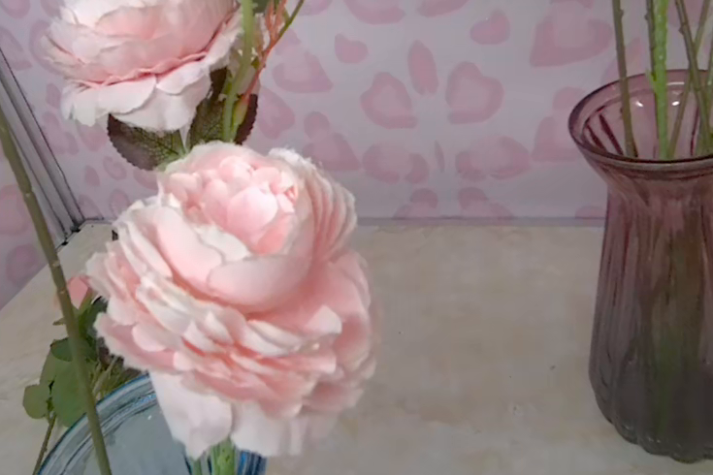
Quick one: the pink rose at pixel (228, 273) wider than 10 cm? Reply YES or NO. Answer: NO
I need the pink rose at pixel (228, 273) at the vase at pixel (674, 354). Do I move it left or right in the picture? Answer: right
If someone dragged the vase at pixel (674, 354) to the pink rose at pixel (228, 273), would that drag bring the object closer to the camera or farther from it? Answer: closer
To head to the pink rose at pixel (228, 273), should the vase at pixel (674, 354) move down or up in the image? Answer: up
